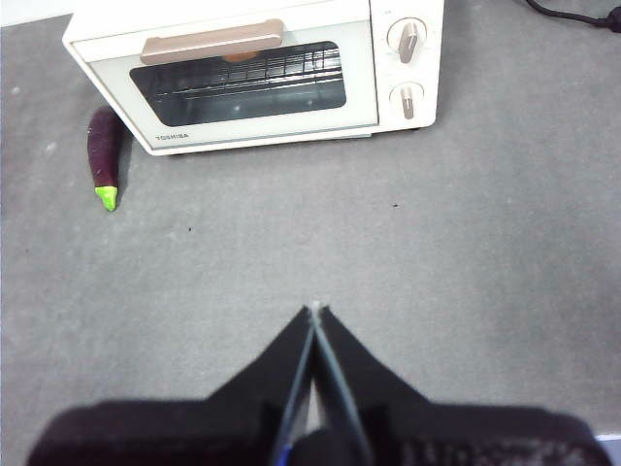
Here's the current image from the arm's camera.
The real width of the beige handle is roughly 0.023 meters.
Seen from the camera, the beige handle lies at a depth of 0.394 meters.
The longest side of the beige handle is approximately 0.129 meters.
